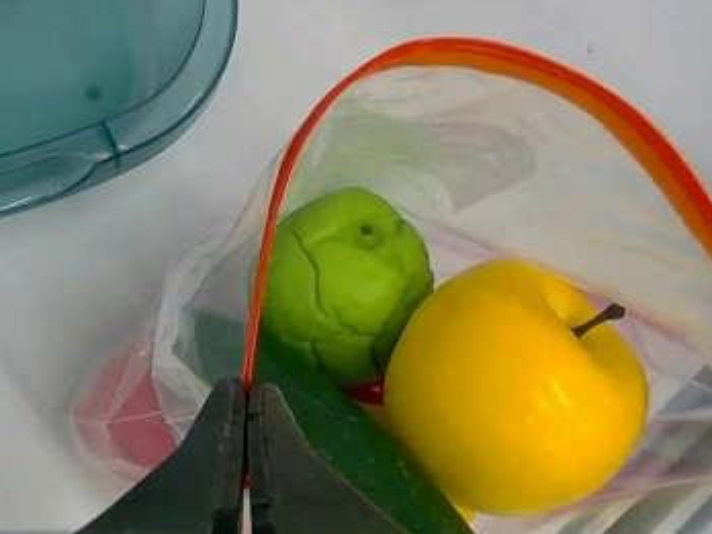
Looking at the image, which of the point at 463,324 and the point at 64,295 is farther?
the point at 64,295

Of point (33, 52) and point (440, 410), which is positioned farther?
point (33, 52)

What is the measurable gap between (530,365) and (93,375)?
8.44 inches

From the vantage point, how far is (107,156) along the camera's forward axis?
1.009 feet

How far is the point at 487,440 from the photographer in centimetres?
24.2

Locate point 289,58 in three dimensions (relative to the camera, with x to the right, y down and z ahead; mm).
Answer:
(-37, -114, 439)

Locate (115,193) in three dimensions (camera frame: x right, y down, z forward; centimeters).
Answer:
(-12.0, -3.7, 38.7)

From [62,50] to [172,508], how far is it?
1.196 ft

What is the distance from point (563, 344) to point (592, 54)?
31.9 cm

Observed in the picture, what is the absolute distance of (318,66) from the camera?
17.46 inches

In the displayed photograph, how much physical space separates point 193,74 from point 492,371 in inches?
6.96

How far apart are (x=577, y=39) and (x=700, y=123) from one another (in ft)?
0.309

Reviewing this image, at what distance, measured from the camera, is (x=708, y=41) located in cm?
54.3

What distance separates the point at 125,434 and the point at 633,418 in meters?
0.218

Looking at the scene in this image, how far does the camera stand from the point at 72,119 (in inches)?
15.32

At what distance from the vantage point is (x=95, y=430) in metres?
0.355

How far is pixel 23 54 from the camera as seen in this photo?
1.274ft

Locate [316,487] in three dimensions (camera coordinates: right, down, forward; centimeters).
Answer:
(-0.5, 2.6, 9.2)

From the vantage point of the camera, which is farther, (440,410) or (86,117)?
(86,117)

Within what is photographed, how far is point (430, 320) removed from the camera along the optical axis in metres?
0.257

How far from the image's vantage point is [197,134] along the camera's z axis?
1.344 feet
